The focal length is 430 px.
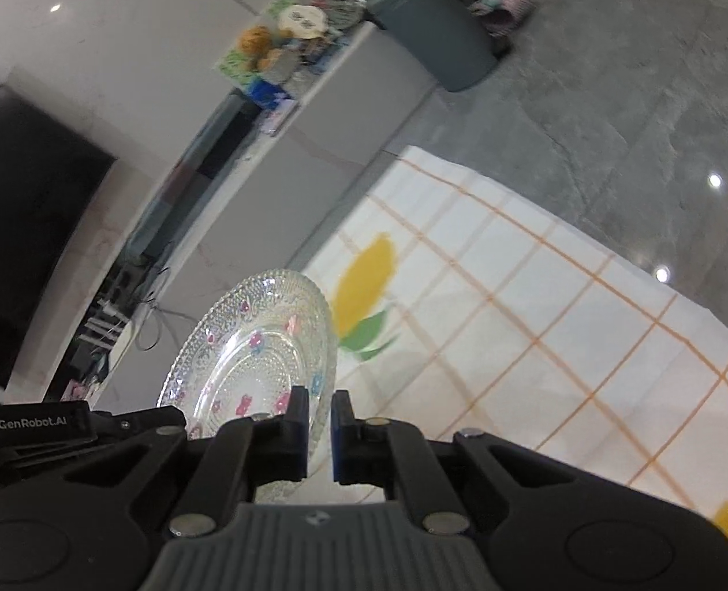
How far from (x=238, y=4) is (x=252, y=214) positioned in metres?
0.751

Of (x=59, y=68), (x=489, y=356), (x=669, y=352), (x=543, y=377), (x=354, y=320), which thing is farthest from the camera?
(x=59, y=68)

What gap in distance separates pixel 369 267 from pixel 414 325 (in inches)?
3.49

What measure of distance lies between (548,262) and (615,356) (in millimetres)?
74

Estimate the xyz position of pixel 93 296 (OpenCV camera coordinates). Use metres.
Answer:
(-1.062, 0.005, 1.475)

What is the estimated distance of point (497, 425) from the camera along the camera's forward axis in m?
0.209

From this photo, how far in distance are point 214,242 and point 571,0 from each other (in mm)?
1388

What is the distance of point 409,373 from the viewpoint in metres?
0.272

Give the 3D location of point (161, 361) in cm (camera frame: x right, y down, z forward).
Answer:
(-72.6, 23.8, 143.0)

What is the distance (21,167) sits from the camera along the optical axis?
1.063m

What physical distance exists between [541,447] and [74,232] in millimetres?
1655

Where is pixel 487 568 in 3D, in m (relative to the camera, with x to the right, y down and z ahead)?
(0.017, 0.035, 0.047)

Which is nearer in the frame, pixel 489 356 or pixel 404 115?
pixel 489 356

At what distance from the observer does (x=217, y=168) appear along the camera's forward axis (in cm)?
149.7

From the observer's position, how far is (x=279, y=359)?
6.83 inches

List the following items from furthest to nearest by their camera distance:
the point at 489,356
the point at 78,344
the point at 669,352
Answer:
the point at 78,344, the point at 489,356, the point at 669,352

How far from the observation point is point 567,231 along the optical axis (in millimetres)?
236

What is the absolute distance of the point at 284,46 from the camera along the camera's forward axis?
122.2 cm

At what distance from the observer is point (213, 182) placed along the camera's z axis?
4.943 feet

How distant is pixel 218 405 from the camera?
0.583ft

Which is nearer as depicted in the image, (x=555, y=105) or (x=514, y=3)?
(x=555, y=105)

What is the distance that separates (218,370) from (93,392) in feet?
5.680

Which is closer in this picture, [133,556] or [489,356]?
[133,556]
